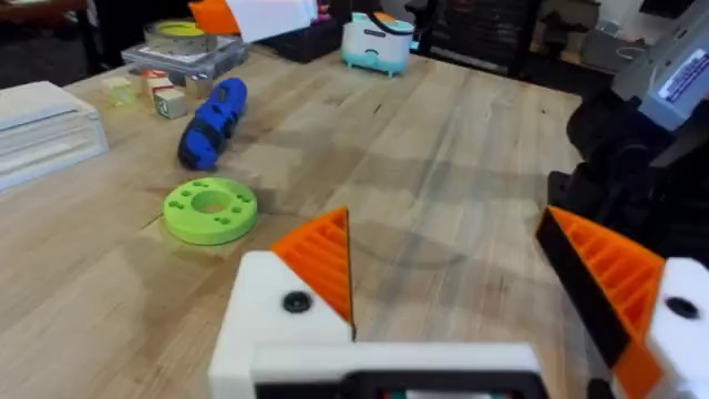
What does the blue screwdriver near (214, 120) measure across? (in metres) 0.047 metres
